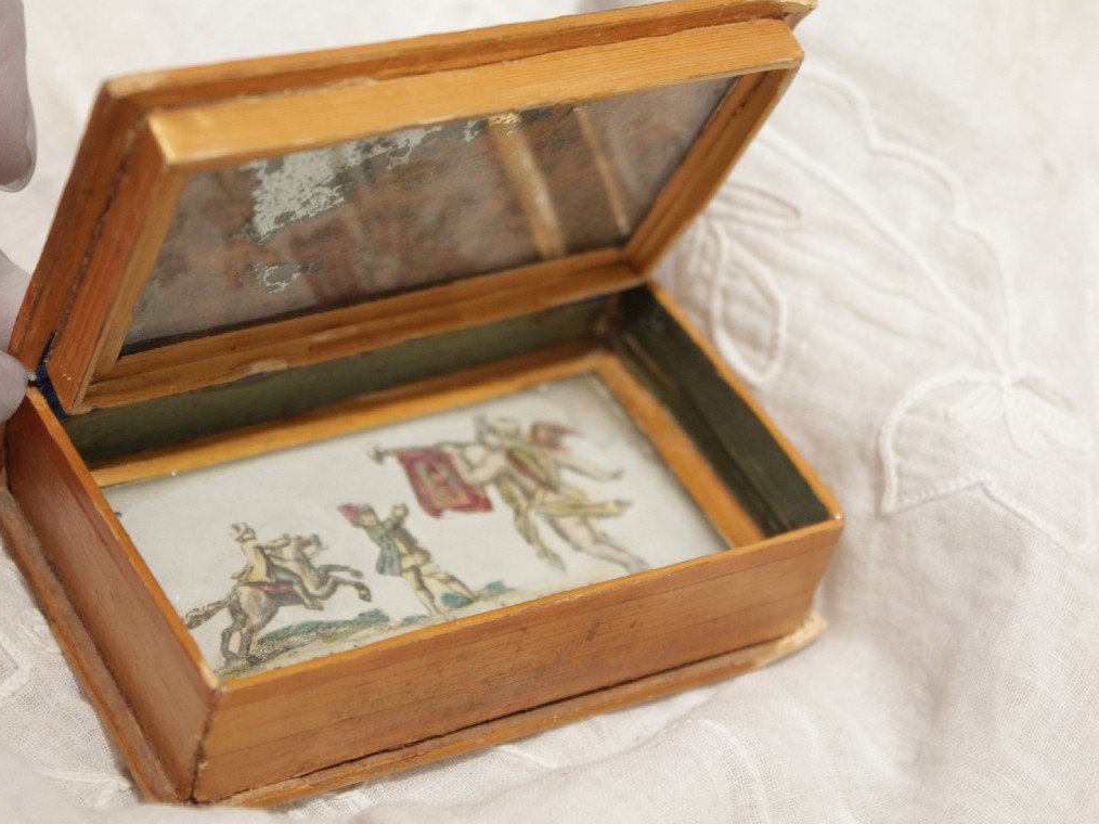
### what is distance between the spot at 514,185 and the open box lid at 389,189
Use centimeters.
2.0 centimeters

### What's the range from the camera to the open box lid at 389,189?
1. 24.6 centimeters
2. 11.5 centimeters
1.

### Depth reading at the spot at 541,413?
1. 63.5 centimeters
2. 29.4 centimeters
2.

### Check whether the distance from the camera to the spot at 514,185 is below 40 centimeters.
1. Yes
2. No
1.

### how far is the spot at 1009,658 from the spot at 865,687 in real life
1. 6.6 centimeters
2. 3.6 centimeters
3. 1.9 centimeters
4. 12.2 centimeters
3.

### What's the depth to the spot at 1009,658?
1. 55.8 centimeters
2. 26.1 centimeters
2.

